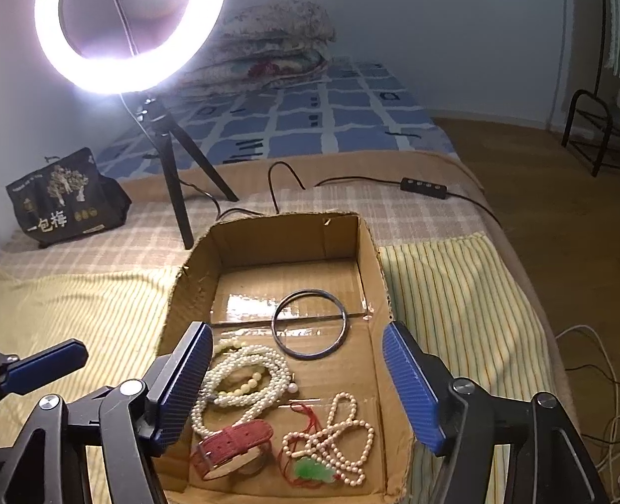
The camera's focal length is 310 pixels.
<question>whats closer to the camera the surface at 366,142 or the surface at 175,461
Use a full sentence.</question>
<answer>Of the surface at 366,142 and the surface at 175,461, nearest the camera position is the surface at 175,461.</answer>
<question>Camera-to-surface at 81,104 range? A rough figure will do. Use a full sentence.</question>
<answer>The z-distance from the camera to the surface at 81,104 is 68 centimeters.</answer>
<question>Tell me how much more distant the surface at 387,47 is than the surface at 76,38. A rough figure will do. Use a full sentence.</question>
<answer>The range offset of the surface at 387,47 beyond the surface at 76,38 is 102 centimeters.</answer>
